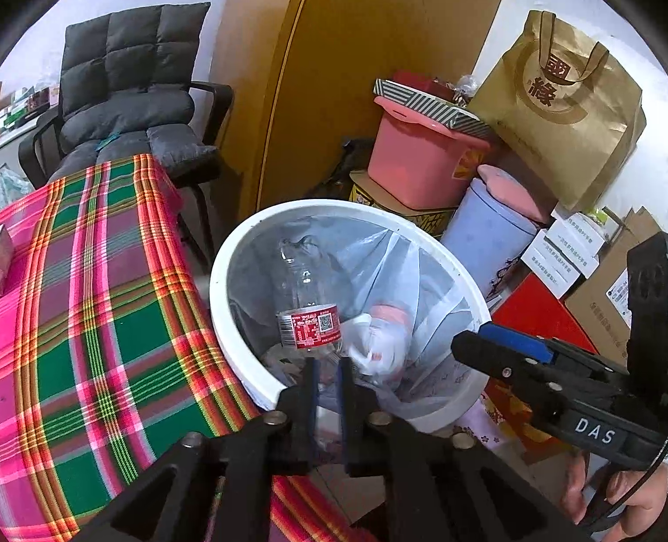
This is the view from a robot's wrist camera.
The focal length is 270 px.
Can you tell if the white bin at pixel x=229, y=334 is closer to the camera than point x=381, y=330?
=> yes
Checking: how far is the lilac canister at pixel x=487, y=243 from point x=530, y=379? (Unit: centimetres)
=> 46 cm
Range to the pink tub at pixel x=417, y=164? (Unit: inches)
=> 19 in
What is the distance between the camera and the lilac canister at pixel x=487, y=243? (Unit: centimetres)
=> 48 cm
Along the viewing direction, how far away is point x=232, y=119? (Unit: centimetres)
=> 57 cm
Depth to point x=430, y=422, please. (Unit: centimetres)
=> 13 cm
